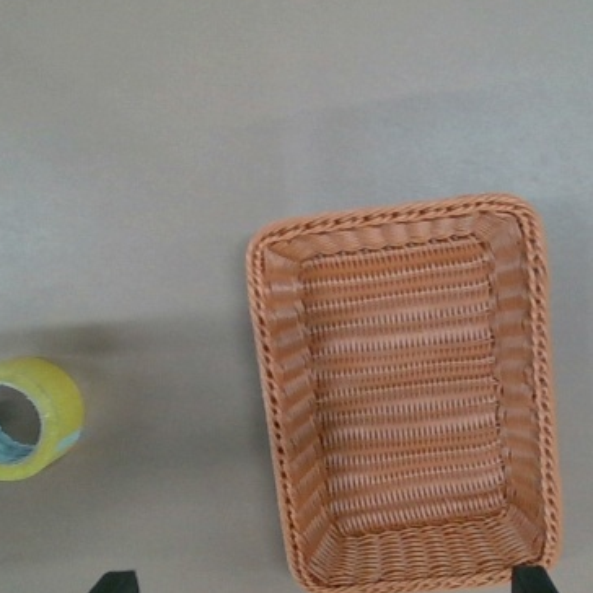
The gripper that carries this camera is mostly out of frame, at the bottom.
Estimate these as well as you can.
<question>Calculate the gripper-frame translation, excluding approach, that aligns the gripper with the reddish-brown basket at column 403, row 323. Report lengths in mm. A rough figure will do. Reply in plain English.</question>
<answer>To line the gripper up with the reddish-brown basket at column 403, row 323, it should move 47 mm to the right and 35 mm up.</answer>
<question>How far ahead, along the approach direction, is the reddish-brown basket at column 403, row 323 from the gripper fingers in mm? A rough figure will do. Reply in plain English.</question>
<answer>The gripper's remaining advance to be level with the reddish-brown basket at column 403, row 323 is 427 mm.</answer>
